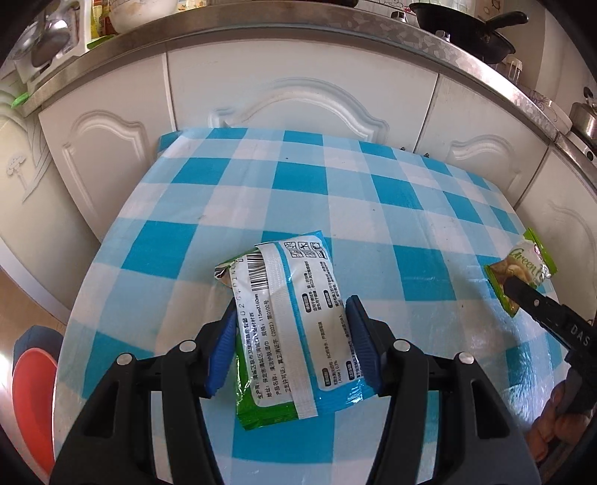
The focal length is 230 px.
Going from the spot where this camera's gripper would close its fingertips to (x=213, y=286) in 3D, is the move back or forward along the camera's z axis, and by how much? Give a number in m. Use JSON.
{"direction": "forward", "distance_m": 0.019}

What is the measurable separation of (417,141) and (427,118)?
0.157 ft

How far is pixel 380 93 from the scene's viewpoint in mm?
269

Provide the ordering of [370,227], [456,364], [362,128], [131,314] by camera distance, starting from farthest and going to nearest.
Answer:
[362,128] → [370,227] → [131,314] → [456,364]

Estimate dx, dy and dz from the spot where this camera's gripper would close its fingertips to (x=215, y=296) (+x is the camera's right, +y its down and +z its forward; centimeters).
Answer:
(-5.3, 0.1, 1.4)

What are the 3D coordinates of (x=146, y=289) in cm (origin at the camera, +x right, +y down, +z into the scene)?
(-10.9, 3.4, 14.0)

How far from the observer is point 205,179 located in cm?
22.5

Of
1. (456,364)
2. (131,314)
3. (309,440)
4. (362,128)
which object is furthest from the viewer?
(362,128)

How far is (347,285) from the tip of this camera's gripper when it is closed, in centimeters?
4.9

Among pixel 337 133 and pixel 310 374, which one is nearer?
pixel 310 374

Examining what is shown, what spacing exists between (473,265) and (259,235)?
219 mm

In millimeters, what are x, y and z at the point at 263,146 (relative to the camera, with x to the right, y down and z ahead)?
(-41, -127, 278)

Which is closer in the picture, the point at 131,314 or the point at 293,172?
the point at 131,314

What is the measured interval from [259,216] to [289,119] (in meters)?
0.201

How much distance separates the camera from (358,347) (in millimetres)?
93

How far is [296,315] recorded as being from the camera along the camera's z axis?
110mm

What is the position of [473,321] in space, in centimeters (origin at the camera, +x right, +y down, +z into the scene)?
(15.5, 6.7, 14.5)

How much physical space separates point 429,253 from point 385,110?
238 millimetres

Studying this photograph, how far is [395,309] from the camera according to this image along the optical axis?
0.151 metres

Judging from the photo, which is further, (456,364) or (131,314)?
(131,314)

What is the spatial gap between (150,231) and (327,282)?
0.157 m

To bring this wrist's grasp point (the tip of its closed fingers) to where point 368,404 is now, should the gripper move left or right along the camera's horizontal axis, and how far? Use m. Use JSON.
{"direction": "right", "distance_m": 0.044}

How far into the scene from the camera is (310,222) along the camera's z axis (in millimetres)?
197

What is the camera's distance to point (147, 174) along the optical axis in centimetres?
22.7

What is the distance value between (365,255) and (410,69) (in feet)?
0.957

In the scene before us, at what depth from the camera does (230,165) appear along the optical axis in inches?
9.65

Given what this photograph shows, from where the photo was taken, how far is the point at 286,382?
0.305 feet
